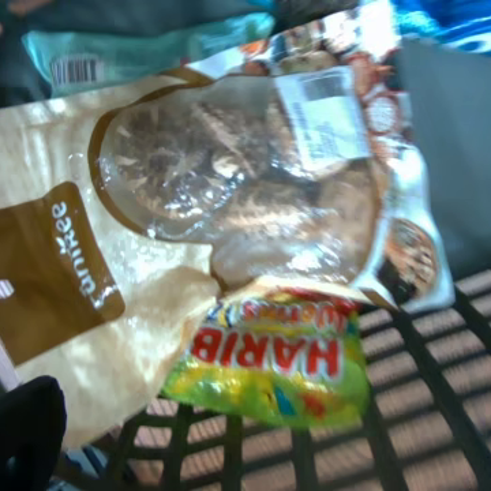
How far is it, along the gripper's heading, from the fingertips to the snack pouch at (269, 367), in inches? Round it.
5 inches.
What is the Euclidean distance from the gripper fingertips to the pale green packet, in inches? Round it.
8 inches.
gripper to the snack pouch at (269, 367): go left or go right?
Left.
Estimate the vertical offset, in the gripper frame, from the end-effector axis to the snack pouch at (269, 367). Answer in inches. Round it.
4 inches down.
